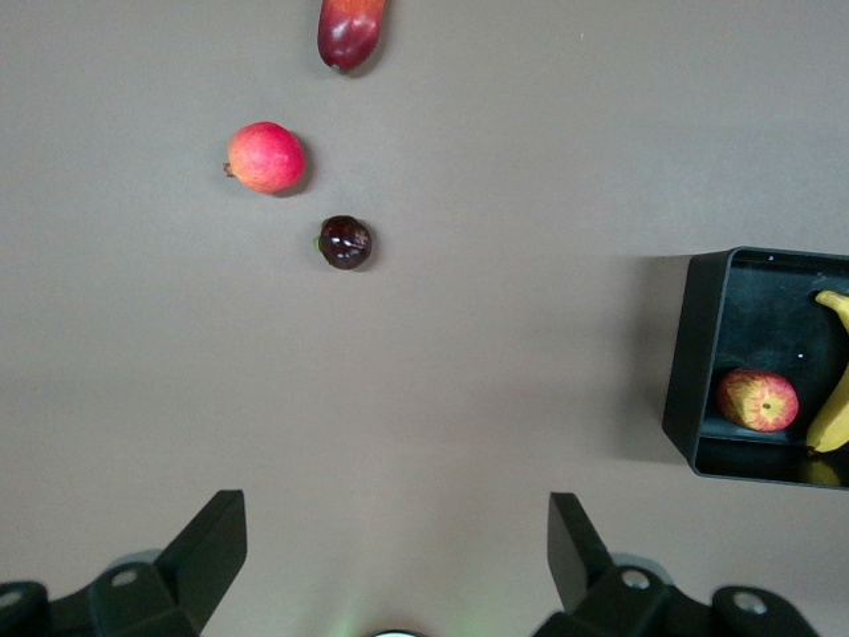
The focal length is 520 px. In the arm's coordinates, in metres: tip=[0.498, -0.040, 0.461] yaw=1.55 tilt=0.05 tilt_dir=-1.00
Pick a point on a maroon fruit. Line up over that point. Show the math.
Maroon fruit: at (345, 242)
Where the gripper would land: (436, 331)
Gap right in the picture ~ -0.097 m
Gap up in the picture ~ 0.107 m
Picture right, in the arm's axes = (cos(yaw), sin(yaw)) = (cos(1.55), sin(1.55)) = (0.021, 1.000)
Picture up, in the arm's axes = (-sin(yaw), cos(yaw)) = (-1.000, 0.021)
Move = gap right * picture right + gap up * picture up = -0.097 * (0.021, 1.000) + 0.107 * (-1.000, 0.021) = (-0.109, -0.095) m
Target = tip + move = (0.498, -0.040) + (-0.109, -0.095) = (0.389, -0.135) m
Length of the move = sqrt((-0.109)**2 + (-0.095)**2) = 0.145 m
Lined up to begin with (within 0.02 m)? 0.145 >= 0.02, so no
